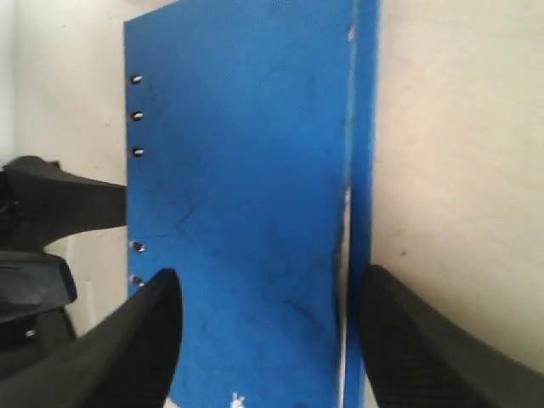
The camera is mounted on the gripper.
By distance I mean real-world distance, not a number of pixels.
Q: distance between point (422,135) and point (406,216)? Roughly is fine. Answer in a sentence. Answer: The estimated distance from point (406,216) to point (422,135) is 2cm.
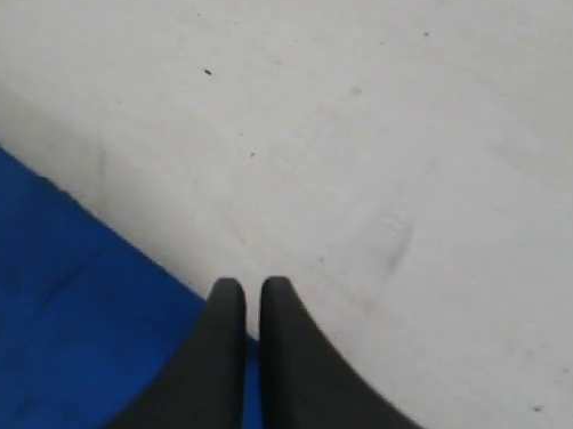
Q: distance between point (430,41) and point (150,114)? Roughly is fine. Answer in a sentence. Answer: The estimated distance from point (150,114) to point (430,41) is 9cm.
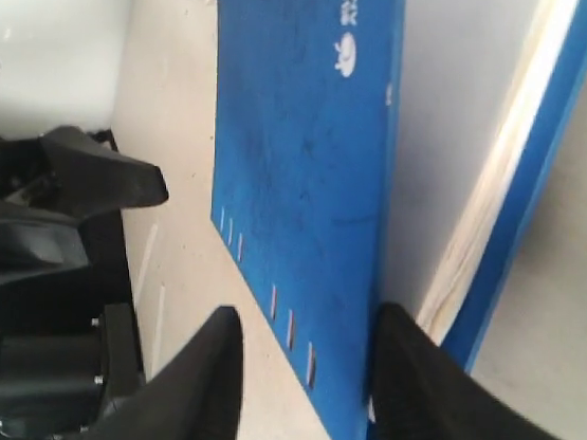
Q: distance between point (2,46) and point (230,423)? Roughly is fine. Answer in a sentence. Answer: The estimated distance from point (230,423) to point (2,46) is 78cm.
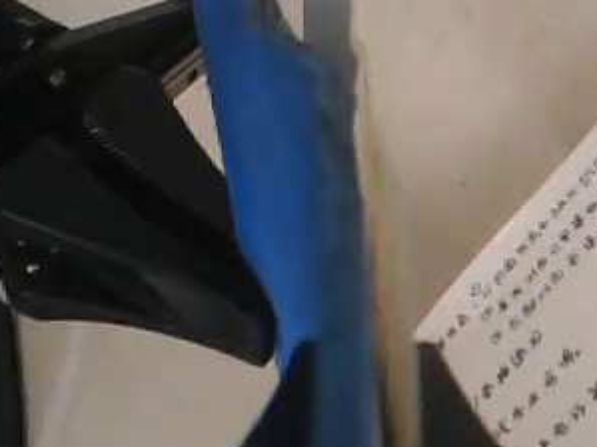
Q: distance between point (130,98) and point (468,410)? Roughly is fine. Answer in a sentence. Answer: The estimated distance from point (468,410) to point (130,98) is 15cm.
